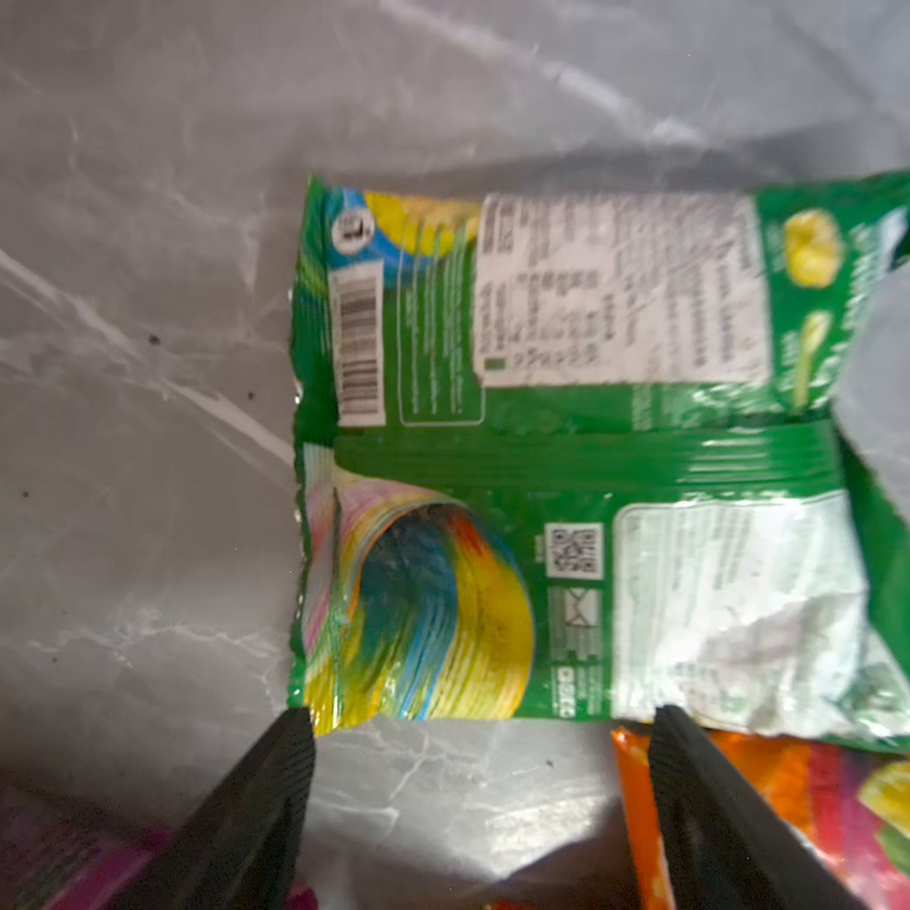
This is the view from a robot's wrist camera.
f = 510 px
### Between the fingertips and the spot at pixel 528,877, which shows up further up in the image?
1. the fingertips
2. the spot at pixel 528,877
1

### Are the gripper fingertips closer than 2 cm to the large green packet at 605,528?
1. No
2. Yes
1

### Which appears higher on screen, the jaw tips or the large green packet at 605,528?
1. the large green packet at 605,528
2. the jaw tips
1

